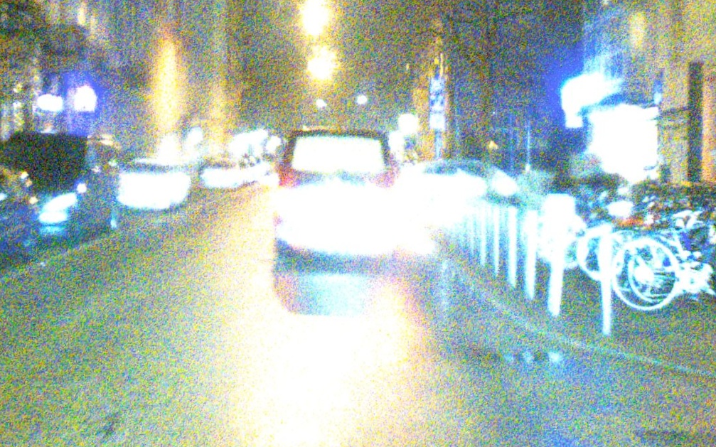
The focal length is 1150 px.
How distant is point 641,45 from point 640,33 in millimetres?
442

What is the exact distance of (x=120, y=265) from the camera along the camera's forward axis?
53.8 feet

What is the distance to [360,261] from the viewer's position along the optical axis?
16.4 metres

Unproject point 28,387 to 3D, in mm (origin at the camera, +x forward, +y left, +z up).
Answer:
(7923, 2244, -1065)

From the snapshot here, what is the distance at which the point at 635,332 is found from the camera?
10.3 metres

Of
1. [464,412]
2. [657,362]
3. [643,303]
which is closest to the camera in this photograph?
[464,412]

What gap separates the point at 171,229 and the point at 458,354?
23222mm

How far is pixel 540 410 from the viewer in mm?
7267

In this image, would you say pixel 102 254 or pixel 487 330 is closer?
pixel 487 330

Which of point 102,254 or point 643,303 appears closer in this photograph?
point 643,303

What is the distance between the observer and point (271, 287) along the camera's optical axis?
1383cm

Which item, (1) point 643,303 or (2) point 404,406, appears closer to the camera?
(2) point 404,406

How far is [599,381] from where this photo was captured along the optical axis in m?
8.21

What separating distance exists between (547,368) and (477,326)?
241 centimetres

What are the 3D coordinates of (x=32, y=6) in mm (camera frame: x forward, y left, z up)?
(29975, 8586, 5449)

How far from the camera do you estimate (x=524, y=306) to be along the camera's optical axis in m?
12.4

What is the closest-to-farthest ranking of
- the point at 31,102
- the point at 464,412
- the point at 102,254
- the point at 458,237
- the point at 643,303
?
the point at 464,412
the point at 643,303
the point at 102,254
the point at 458,237
the point at 31,102

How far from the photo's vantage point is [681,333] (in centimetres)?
1000

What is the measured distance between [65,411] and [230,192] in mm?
48032

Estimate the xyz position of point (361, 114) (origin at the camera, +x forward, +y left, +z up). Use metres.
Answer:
(16.46, -0.05, 1.49)

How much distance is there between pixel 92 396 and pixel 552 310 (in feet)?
18.3

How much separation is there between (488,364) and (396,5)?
76.2 ft

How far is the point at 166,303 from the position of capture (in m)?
12.4
